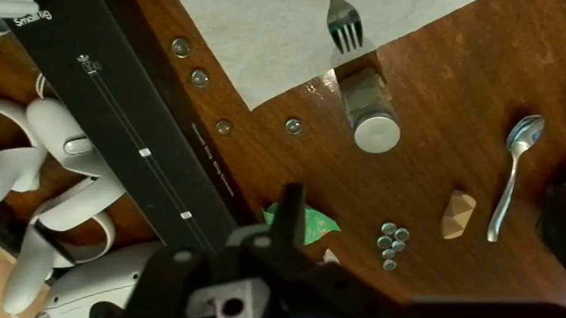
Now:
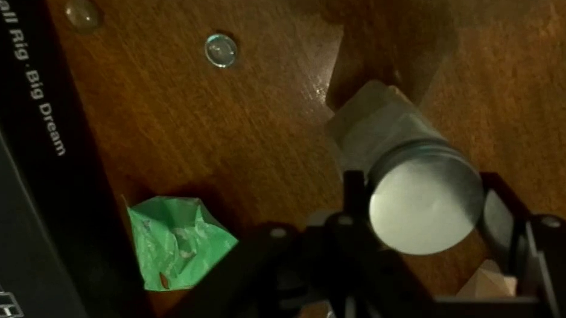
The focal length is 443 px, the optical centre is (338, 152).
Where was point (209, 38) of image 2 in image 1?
[287, 122]
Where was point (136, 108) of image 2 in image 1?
[256, 162]
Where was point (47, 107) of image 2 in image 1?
[222, 176]
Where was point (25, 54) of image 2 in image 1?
[211, 155]
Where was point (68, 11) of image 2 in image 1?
[217, 127]
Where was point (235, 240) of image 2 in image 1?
[322, 215]
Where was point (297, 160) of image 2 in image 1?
[341, 166]
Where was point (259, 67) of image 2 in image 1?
[313, 128]
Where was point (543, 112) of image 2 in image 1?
[458, 111]
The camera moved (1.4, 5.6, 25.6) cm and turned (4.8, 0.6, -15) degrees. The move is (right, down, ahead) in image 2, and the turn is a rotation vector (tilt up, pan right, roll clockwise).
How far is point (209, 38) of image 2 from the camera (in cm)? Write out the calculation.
Same point in image 1: (287, 122)
Lens distortion: small
Without the rotation = (287, 122) rotated by (-4.8, -0.6, 15) degrees = (287, 146)
Shift in y = 146 - 38 = 108 px
Pixels from centre = 146 - 152 = -6 px
Depth = (focal length · move down - pixels from centre · move ahead) / shift = (443 · 5.6 - (-6) · 25.6) / 108 = (2480.8 - (-153.6)) / 108 = 2634.4 / 108 = 24.4 cm
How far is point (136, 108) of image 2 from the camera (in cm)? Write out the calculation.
Same point in image 1: (256, 162)
Lens distortion: small
Without the rotation = (256, 162) rotated by (-4.8, -0.6, 15) degrees = (246, 177)
Shift in x = 246 - 136 = 110 px
Pixels from centre = 246 - 338 = -92 px
Depth = (focal length · move right - pixels from centre · move ahead) / shift = (443 · 1.4 - (-92) · 25.6) / 110 = (620.2 - (-2355.2)) / 110 = 2975.4 / 110 = 27.0 cm
